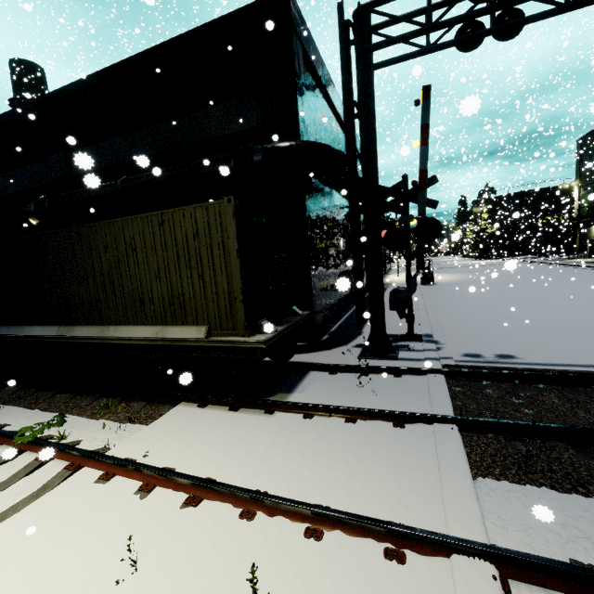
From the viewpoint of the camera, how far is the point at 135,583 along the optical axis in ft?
9.05

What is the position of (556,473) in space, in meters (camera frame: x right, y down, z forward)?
(3.34, 2.28, 3.83)

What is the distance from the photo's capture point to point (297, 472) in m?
4.01

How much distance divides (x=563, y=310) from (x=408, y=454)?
1343 cm

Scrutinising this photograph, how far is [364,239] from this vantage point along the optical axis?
6996mm

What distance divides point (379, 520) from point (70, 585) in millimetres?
3012

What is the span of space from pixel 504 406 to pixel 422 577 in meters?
3.91

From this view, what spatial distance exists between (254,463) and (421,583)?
2.40 m

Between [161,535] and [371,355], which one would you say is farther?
[371,355]

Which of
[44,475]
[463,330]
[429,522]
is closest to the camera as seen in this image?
[429,522]

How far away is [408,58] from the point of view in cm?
754

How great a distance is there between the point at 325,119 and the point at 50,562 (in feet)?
20.3

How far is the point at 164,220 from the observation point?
241 inches

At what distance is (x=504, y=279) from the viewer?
25.4m

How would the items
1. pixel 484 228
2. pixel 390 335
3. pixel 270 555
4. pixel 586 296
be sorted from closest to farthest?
pixel 270 555 < pixel 390 335 < pixel 586 296 < pixel 484 228

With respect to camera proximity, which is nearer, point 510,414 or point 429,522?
point 429,522

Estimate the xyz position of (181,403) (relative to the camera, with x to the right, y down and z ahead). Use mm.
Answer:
(-2500, 2299, 6426)

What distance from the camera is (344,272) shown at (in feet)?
53.1

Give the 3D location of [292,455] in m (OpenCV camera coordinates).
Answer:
(-0.06, 2.34, 4.39)

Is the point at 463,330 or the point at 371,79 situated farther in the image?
the point at 463,330

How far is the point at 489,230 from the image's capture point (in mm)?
56312

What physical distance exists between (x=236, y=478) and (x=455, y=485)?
275 cm

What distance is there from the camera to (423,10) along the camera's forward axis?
23.9 feet
